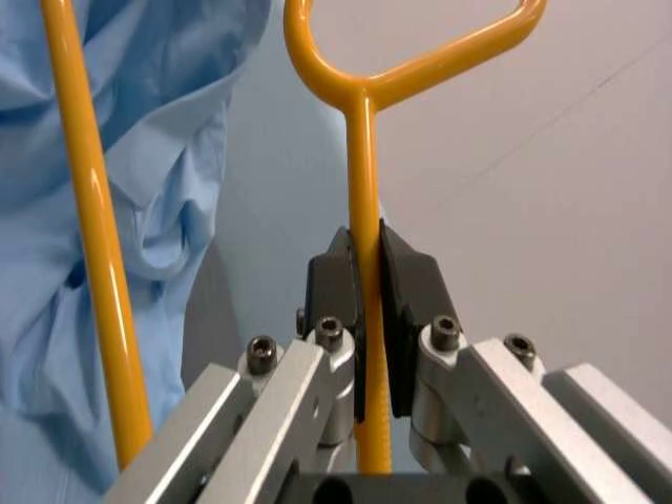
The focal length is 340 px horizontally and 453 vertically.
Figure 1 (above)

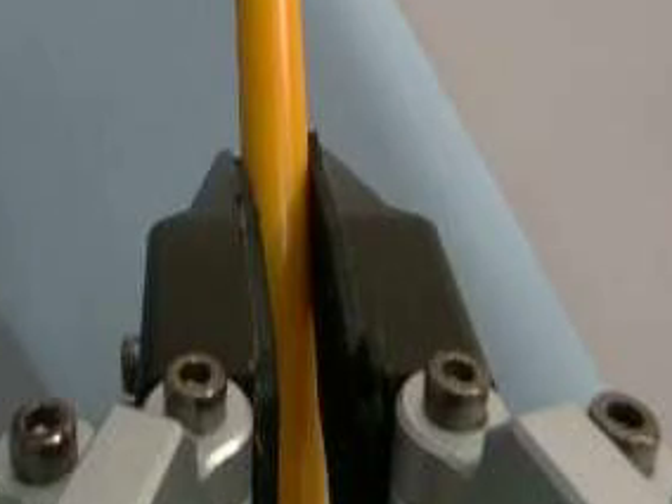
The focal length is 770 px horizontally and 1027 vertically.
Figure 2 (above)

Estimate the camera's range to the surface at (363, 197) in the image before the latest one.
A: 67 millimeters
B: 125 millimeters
B
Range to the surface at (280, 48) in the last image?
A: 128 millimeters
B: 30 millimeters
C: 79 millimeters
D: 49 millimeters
A
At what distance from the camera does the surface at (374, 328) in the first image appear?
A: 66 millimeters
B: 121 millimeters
B
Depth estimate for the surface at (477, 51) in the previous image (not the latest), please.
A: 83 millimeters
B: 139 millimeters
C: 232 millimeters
B
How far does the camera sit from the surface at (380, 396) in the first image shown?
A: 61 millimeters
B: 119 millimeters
B
